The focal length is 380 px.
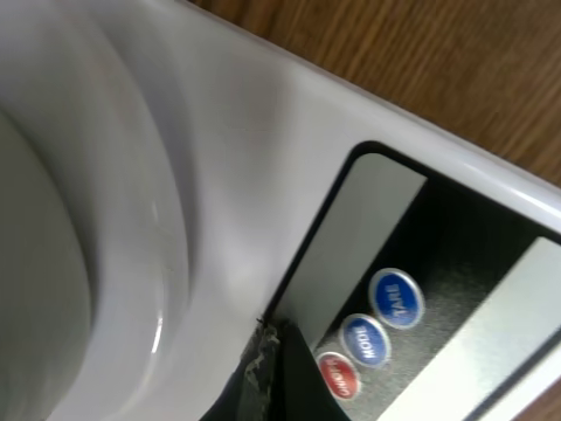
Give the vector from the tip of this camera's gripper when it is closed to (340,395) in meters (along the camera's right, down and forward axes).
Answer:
(0.015, 0.014, 0.002)

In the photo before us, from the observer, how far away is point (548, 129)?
0.258ft

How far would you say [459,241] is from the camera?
0.074m

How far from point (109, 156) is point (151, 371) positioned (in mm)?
56

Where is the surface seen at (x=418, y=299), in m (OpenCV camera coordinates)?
(0.030, 0.019, 0.081)

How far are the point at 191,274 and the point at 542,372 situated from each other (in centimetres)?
8.3

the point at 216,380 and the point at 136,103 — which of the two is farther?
the point at 216,380

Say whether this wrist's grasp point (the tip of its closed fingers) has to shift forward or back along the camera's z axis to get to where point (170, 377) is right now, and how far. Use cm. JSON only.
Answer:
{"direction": "forward", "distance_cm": 1.8}

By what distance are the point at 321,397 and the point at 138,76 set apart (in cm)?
7.6

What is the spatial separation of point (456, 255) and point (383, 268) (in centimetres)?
1.5

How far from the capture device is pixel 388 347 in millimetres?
88

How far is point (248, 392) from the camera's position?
0.206 ft

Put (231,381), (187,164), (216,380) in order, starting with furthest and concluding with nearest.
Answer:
(216,380) > (187,164) > (231,381)

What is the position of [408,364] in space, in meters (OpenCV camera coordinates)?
(0.030, 0.036, 0.088)

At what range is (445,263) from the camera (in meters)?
0.077

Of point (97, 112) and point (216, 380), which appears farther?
point (216, 380)

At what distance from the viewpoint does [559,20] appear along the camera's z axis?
7.3 centimetres

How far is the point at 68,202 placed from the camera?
0.084m

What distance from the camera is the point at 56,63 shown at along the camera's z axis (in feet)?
0.263

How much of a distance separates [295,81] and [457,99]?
3.7cm

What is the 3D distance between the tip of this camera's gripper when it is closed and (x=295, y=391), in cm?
3.2

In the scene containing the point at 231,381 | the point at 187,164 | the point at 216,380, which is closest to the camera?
the point at 231,381

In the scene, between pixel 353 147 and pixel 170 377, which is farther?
pixel 170 377

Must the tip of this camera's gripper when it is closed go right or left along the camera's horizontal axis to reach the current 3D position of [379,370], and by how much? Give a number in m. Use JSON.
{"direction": "right", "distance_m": 0.023}

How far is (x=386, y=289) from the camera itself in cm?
8.3

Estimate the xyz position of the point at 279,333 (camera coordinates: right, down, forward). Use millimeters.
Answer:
(0, 30, 92)
